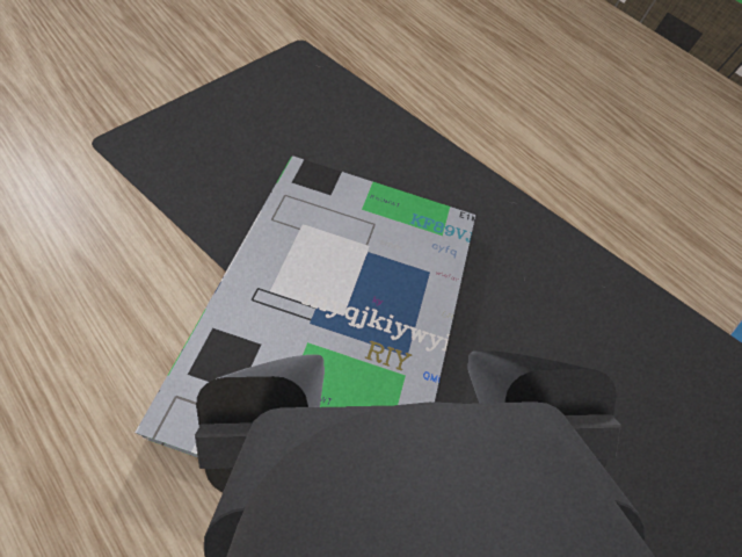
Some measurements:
> Where does the point at <93, 530> sit relative to the end effector, in its frame, along all three axes?
Options: 14 cm right, 9 cm up, 1 cm forward | 14 cm right, 9 cm down, 1 cm forward | 14 cm left, 9 cm up, 1 cm forward | 14 cm left, 9 cm down, 1 cm forward
14 cm left, 9 cm down, 1 cm forward
> Alignment to the point at <472, 186>, two components please: lateral and vertical.
Options: 7 cm right, 5 cm down | 7 cm right, 5 cm up | 7 cm left, 5 cm up | 7 cm left, 5 cm down
7 cm right, 5 cm up
> How far ahead of the fingertips is the book, measured along the gripper's pointing direction?
Options: 9 cm | 15 cm | 25 cm | 5 cm
9 cm
> How far forward of the tool tip is the point at <472, 186>, along the tool axis?
Options: 7 cm | 12 cm | 31 cm | 19 cm
19 cm
> Sideways adjustment for the book?
Options: 3 cm right | 3 cm left
3 cm left
> What move in the plane perpendicular to the gripper's axis makes the tool tip face the point at <685, 222> head-on?
Options: 24 cm right, 3 cm down | 24 cm left, 3 cm up | 24 cm left, 3 cm down | 24 cm right, 3 cm up
24 cm right, 3 cm up
> Robot, how far forward along the gripper's axis is the point at <685, 222> from your fingertips?
Options: 19 cm | 88 cm | 186 cm | 41 cm
19 cm
